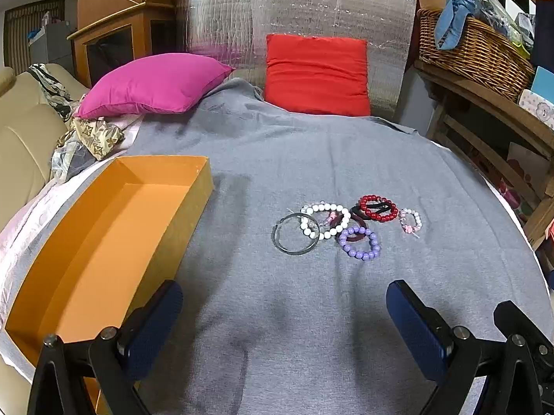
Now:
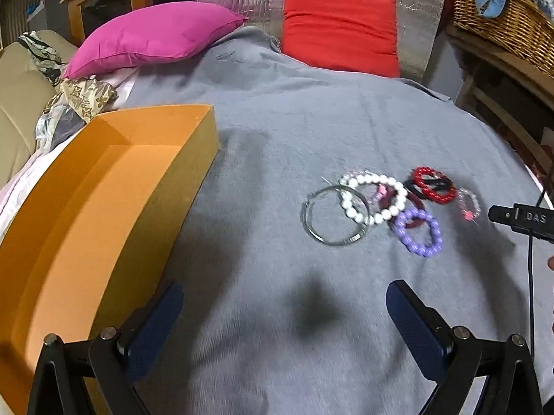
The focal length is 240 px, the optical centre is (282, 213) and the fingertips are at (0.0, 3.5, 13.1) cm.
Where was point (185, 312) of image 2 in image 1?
[183, 314]
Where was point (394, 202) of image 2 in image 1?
[340, 223]
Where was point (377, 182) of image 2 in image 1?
[329, 209]
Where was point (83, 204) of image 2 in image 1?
[107, 230]
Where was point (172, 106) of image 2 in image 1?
[176, 156]
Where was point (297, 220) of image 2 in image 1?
[269, 239]
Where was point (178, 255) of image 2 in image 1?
[183, 268]
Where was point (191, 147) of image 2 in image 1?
[194, 190]
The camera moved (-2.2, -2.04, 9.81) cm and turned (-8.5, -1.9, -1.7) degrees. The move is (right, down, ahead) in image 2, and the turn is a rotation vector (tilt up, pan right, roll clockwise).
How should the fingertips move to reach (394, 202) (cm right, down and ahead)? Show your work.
In image 1: (340, 223)
Lens distortion: too large to triangulate
Estimated depth: about 22.8 cm
Right of the camera: about 11.5 cm
Down from the camera: about -1.2 cm
Offset = (right, down, depth) - fingertips = (11.5, -1.2, 22.8) - (0.0, 3.5, 13.1) = (11.5, -4.7, 9.7) cm
Would closing now pinch that exact spot? no
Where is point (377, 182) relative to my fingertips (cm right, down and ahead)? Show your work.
In image 1: (329, 209)
Lens distortion: too large to triangulate
Estimated depth: about 24.7 cm
Right of the camera: about 10.5 cm
Down from the camera: about -3.4 cm
Offset = (right, down, depth) - fingertips = (10.5, -3.4, 24.7) - (0.0, 3.5, 13.1) = (10.5, -6.9, 11.6) cm
Would closing now pinch that exact spot? no
